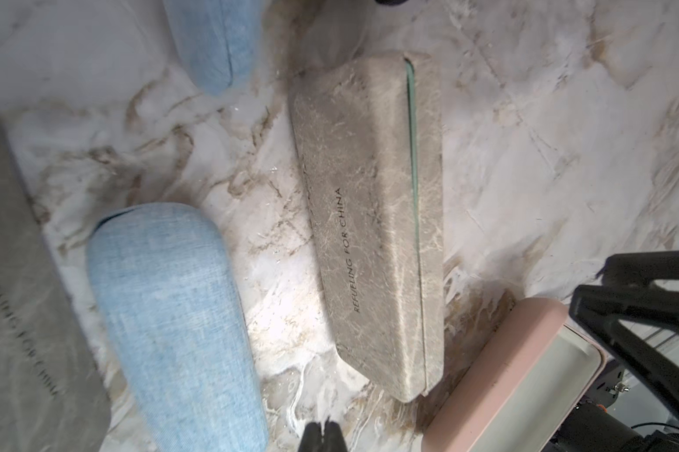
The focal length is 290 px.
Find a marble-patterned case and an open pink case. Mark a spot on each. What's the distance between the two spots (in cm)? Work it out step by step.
Marble-patterned case: pixel (373, 224), depth ≈ 13.0 cm
Open pink case: pixel (500, 360), depth ≈ 22.7 cm
Offset in the image plane ≈ 14.2 cm
Depth offset = 22.7 − 13.0 = 9.7 cm
Distance = √(offset in the image plane² + depth offset²) = √(14.2² + 9.7²) = 17.2 cm
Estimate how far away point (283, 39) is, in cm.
14.4
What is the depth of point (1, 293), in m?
0.114
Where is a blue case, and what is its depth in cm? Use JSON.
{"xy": [173, 343], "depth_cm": 13.5}
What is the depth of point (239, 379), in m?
0.154
